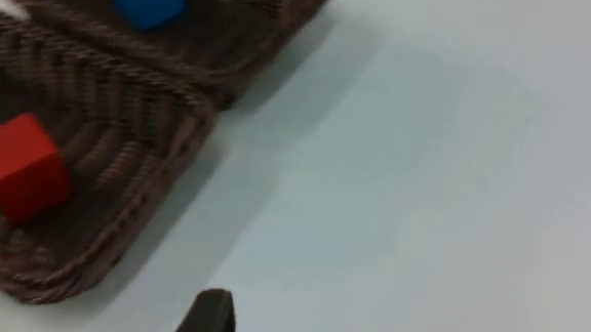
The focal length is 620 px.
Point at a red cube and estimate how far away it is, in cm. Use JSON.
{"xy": [14, 156], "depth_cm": 43.2}
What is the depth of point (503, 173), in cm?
49.8
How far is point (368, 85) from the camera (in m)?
0.567
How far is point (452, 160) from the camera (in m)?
0.507
